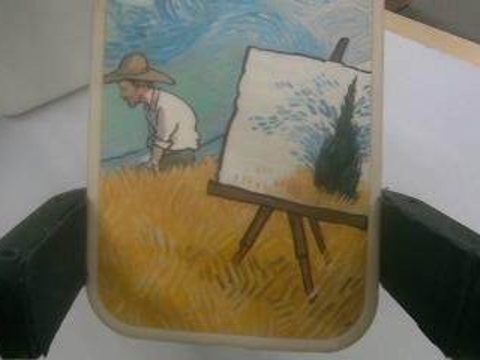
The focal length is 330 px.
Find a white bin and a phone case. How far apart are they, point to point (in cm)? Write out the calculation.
White bin: at (17, 41), depth: about 23.0 cm
Phone case: at (234, 134), depth: about 7.6 cm
Offset across the image: about 16.4 cm
Depth offset = 23.0 - 7.6 = 15.4 cm
Straight-line distance = sqrt(offset across the image^2 + depth offset^2) = sqrt(16.4^2 + 15.4^2) = 22.5 cm
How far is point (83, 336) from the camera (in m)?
0.166
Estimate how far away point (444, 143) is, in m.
0.250
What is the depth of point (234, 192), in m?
0.076
